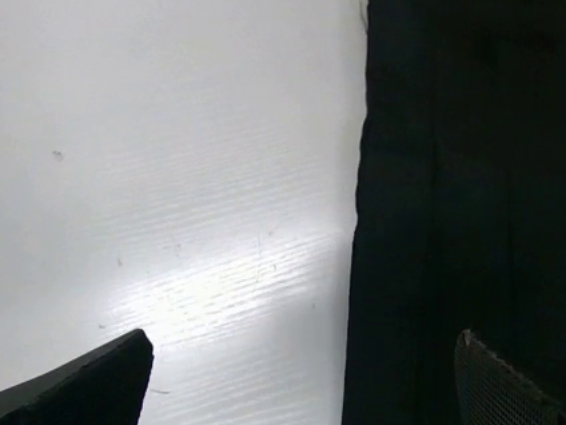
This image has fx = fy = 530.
Is the separation between the black pleated fabric skirt and the tool tip below 400 mm? Yes or no? -> yes
